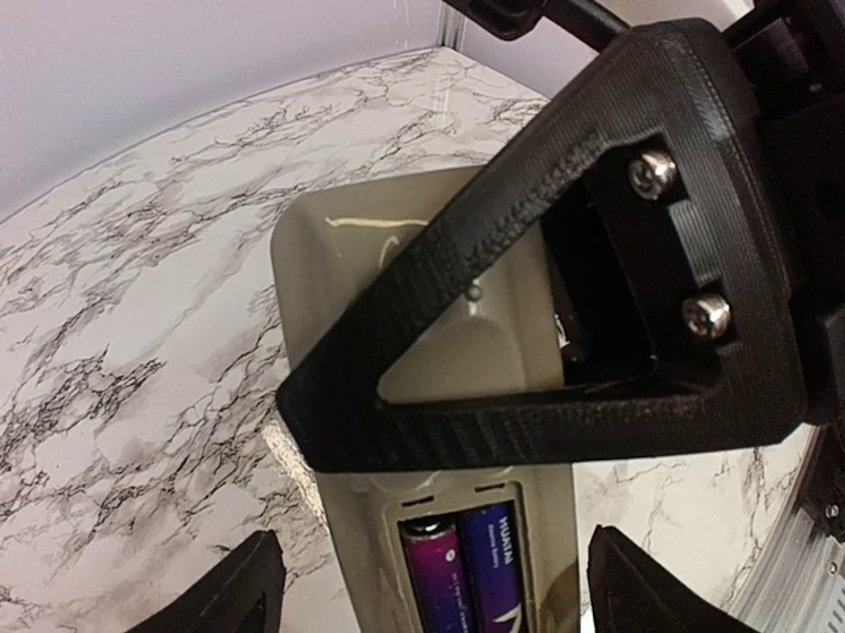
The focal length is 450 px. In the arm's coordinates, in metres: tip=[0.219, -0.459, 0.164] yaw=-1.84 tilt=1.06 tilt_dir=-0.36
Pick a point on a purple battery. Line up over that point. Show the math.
Purple battery: pixel (429, 540)
Where the gripper would land: (435, 557)
Offset right in the picture ≈ -0.004 m
Offset up in the picture ≈ 0.001 m
Picture right, in the arm's axes = (cos(yaw), sin(yaw)) = (cos(-1.84), sin(-1.84)) = (-0.266, -0.964)
Picture up, in the arm's axes = (-sin(yaw), cos(yaw)) = (0.964, -0.266)
Move = offset right × picture right + offset up × picture up = -0.004 × (-0.266, -0.964) + 0.001 × (0.964, -0.266) = (0.002, 0.004) m
New position = tip + move = (0.219, -0.459) + (0.002, 0.004) = (0.221, -0.455) m
Length of the move = √(0.002² + 0.004²) = 0.004 m
Lined up to begin with (within 0.02 m)? 0.004 < 0.02, so yes
